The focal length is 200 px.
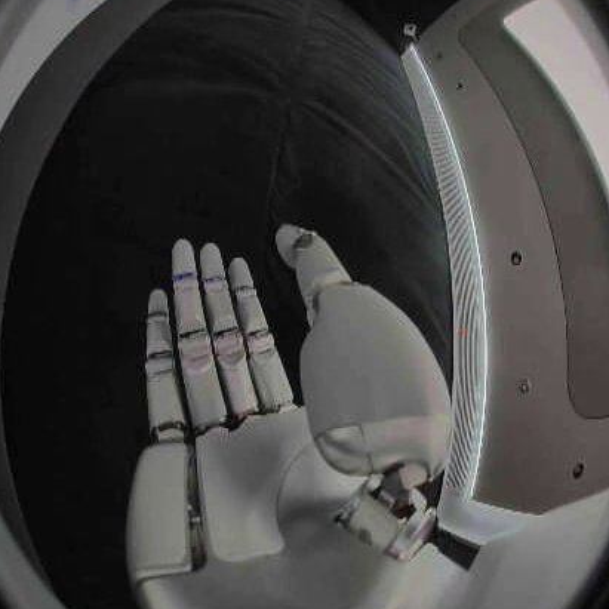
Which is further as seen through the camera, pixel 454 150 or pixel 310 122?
pixel 454 150

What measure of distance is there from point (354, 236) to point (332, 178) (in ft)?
0.720

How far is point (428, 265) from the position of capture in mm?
1150

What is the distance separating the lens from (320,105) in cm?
80.6

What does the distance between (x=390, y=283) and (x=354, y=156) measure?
0.540m

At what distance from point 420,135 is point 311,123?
161.1 centimetres

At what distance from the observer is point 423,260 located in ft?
3.648

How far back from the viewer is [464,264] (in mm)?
1275

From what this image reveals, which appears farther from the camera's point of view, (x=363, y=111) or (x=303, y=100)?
(x=363, y=111)

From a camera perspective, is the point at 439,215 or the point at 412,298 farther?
the point at 439,215

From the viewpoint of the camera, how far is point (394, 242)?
0.958 m

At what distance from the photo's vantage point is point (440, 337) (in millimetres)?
1138

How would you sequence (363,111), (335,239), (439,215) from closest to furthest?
(335,239), (363,111), (439,215)

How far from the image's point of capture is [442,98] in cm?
143.1

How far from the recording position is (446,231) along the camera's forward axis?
144.6cm

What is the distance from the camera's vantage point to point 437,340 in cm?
110.5

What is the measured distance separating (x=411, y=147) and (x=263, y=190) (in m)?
1.494

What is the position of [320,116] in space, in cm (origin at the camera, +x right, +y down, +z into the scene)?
(8.4, -72.1, 79.6)

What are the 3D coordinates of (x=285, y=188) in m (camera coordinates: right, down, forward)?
(-0.065, -0.318, 0.642)

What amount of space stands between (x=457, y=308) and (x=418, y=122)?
170.7cm

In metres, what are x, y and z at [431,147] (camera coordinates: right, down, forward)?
(1.359, -1.306, 1.613)

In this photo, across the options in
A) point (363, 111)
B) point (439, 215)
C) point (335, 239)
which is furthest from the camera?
point (439, 215)

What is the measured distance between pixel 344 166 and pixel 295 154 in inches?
10.51
